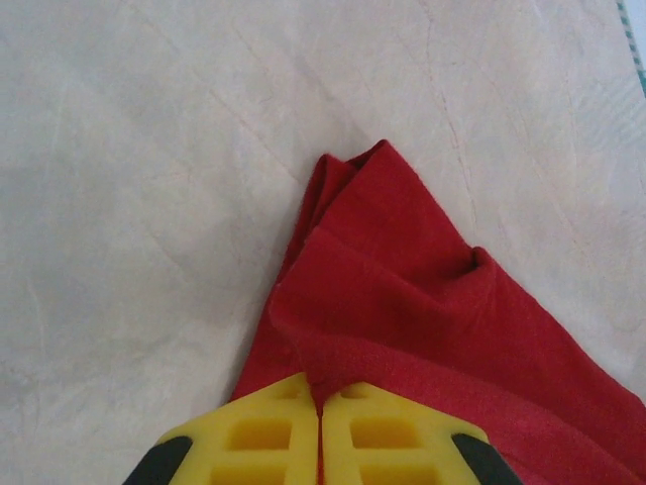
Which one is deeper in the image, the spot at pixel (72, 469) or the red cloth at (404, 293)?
red cloth at (404, 293)
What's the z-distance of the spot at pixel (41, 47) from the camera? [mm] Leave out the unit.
106
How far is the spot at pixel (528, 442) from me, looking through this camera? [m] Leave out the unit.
0.220
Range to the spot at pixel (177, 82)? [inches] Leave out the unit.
4.9
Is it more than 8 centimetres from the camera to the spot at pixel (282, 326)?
Yes.
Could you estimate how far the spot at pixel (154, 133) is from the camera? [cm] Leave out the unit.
12.3
